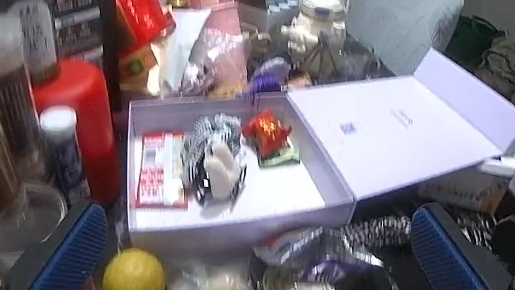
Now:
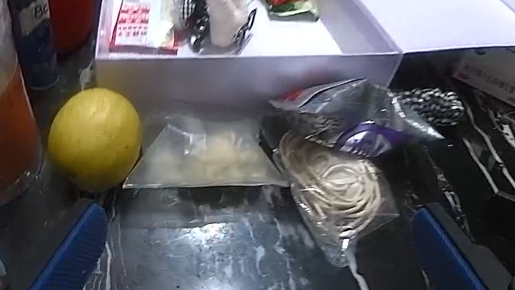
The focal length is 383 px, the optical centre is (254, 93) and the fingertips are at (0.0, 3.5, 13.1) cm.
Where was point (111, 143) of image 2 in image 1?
[145, 287]
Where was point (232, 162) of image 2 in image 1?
out of view
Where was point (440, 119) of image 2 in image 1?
[395, 240]
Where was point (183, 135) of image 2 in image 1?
[193, 281]
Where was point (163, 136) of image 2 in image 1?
[180, 279]
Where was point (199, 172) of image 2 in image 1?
out of view
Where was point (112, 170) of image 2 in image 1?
out of view
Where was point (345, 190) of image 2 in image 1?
out of view
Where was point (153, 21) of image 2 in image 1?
[167, 180]
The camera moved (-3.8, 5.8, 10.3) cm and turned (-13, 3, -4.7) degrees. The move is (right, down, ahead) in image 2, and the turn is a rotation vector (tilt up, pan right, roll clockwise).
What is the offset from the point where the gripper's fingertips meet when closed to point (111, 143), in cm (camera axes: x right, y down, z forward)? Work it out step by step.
Same point in image 1: (145, 287)
Lens distortion: too large to triangulate
Depth: about 19.2 cm
Right of the camera: about -7.6 cm
Down from the camera: about 2.7 cm
Offset = (right, down, depth) - fingertips = (-7.6, 2.7, 19.2) - (0.0, 3.5, 13.1) = (-7.6, -0.8, 6.1) cm
Between the fingers? no
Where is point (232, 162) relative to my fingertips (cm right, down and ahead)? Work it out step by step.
Same point in image 1: out of view, so can't triangulate
Depth: about 21.7 cm
Right of the camera = (x - centre x) * depth / focal length = (232 - 254) * 21.7 / 383 = -1.2 cm
Down from the camera = (y - centre y) * depth / focal length = (162 - 93) * 21.7 / 383 = 3.9 cm
Offset = (right, down, depth) - fingertips = (-1.2, 3.9, 21.7) - (0.0, 3.5, 13.1) = (-1.2, 0.4, 8.6) cm
Between the fingers? no
